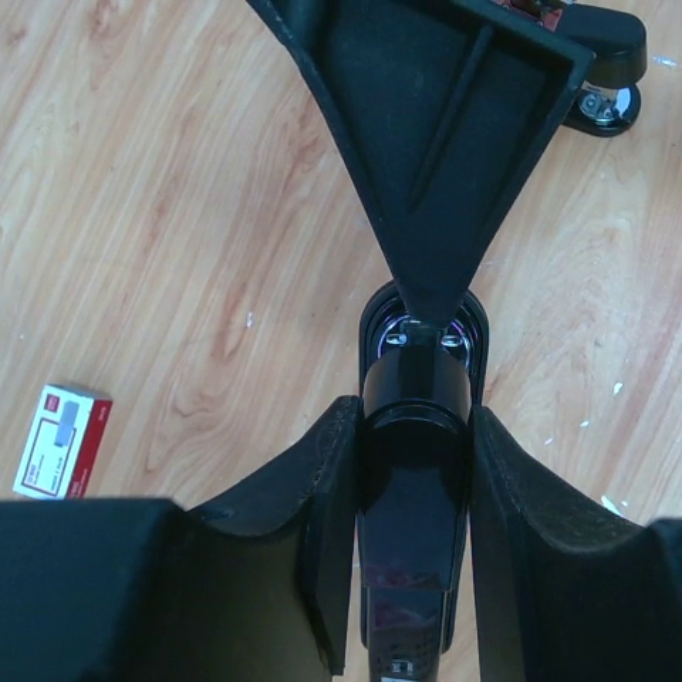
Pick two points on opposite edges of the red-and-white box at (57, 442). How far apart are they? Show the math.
Real size ≈ 4.1 cm
Endpoints: (30, 434), (95, 454)
Size in the image = √((95 - 30)² + (454 - 434)²) = 68 px
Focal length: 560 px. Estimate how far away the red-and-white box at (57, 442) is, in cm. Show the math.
Distance = focal length · real size / size in the image = 560 · 4.1 / 68 = 33.8 cm
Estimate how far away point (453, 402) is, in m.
0.124
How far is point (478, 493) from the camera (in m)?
0.086
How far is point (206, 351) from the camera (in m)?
0.342
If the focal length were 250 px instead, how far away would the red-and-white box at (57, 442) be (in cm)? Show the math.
Distance = focal length · real size / size in the image = 250 · 4.1 / 68 = 15.1 cm
